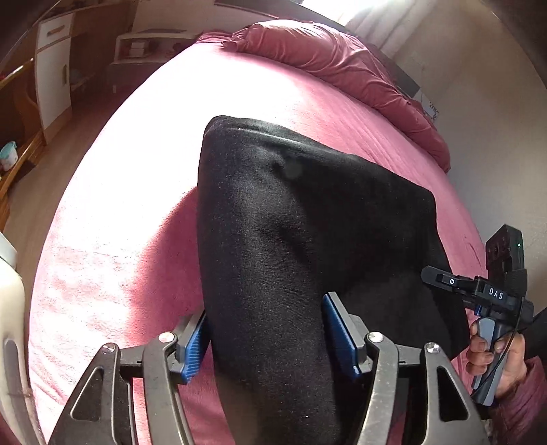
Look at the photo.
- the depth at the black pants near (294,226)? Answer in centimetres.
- Somewhere near 11.4 cm.
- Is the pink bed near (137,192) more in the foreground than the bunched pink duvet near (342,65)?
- Yes
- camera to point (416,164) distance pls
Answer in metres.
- Estimated at 0.598 m.
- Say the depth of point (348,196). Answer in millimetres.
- About 140 mm from the camera.
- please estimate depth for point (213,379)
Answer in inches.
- Roughly 4.3 in.
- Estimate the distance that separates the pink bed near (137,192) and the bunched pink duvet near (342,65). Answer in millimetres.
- 966 mm
